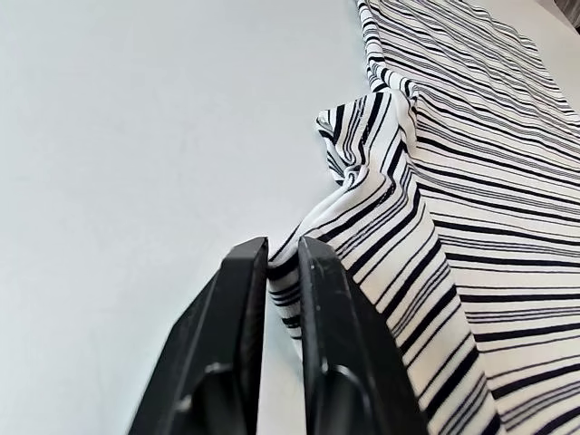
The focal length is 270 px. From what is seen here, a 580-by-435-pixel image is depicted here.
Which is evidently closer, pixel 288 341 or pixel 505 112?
pixel 288 341

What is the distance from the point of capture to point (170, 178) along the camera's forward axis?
0.121 m

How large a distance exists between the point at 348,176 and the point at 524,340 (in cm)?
13.7

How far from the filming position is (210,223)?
119 millimetres

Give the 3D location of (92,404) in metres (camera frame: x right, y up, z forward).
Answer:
(-0.061, -0.053, 0.084)

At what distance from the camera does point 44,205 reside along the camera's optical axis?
10.0 centimetres

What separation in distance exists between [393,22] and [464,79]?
85mm

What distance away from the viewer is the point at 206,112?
0.140 m

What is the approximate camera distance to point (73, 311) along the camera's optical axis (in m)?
0.091

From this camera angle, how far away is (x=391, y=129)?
16.8 centimetres

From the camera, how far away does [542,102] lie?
316mm

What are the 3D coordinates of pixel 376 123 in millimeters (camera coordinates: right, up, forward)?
(52, 67, 169)

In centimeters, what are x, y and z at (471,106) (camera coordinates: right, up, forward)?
(15.8, 11.2, 24.2)

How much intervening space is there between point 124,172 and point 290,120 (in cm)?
9.0

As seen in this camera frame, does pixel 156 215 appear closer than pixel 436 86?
Yes

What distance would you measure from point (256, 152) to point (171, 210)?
0.052 metres

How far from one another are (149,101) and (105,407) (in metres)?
0.126

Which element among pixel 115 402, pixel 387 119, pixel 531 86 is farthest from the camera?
pixel 531 86

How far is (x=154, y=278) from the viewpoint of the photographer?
0.103 metres

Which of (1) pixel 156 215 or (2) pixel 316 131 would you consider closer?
(1) pixel 156 215

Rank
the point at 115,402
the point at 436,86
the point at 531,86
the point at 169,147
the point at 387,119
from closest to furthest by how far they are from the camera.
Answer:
the point at 115,402 < the point at 169,147 < the point at 387,119 < the point at 436,86 < the point at 531,86

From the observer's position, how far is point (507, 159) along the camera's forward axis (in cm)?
22.6

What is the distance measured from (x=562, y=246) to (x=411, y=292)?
17.9cm
